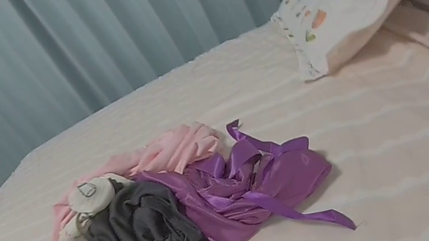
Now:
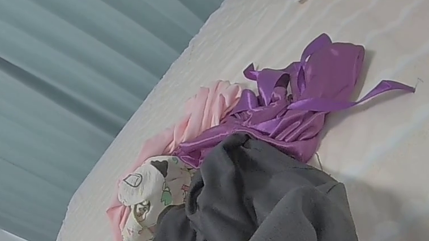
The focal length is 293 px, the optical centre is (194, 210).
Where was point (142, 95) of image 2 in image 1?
[134, 85]
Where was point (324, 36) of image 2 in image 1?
[304, 139]
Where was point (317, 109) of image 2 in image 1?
[265, 206]
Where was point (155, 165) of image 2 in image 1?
[112, 183]
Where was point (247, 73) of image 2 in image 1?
[229, 128]
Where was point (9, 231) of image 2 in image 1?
out of view
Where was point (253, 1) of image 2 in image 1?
[268, 51]
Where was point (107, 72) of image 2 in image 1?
[110, 48]
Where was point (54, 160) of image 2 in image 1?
[26, 110]
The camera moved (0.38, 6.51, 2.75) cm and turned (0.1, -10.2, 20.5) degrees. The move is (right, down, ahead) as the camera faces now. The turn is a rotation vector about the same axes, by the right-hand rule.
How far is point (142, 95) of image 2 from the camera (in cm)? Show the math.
In image 1: (134, 85)
Lens distortion: too large to triangulate
Estimated depth ≈ 169.4 cm
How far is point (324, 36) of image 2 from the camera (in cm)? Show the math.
In image 1: (304, 139)
Lens distortion: too large to triangulate
Estimated depth ≈ 31.2 cm
